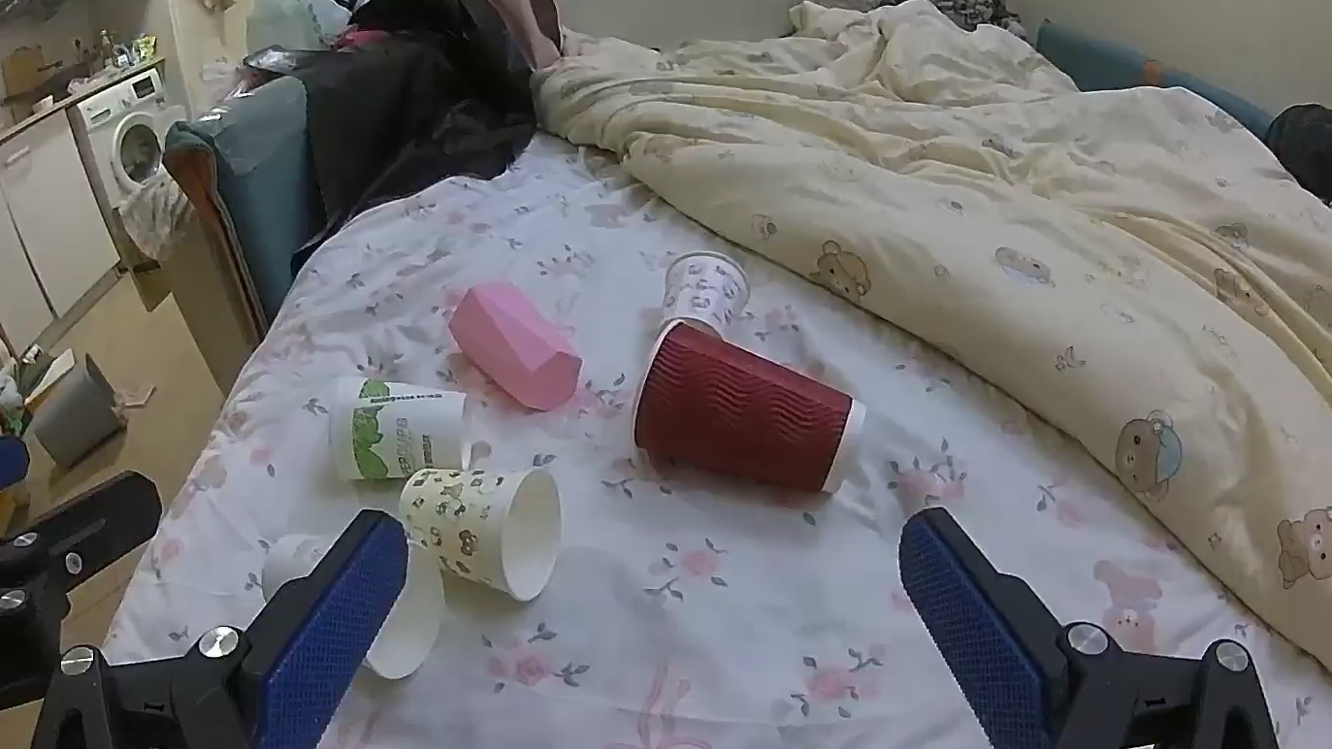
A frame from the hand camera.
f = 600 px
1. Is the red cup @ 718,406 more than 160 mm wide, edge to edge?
Nope.
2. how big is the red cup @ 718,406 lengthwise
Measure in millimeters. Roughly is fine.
130 mm.
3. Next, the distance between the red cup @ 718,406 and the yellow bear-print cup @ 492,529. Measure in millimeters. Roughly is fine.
145 mm.
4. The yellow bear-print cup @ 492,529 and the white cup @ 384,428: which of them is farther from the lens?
The white cup.
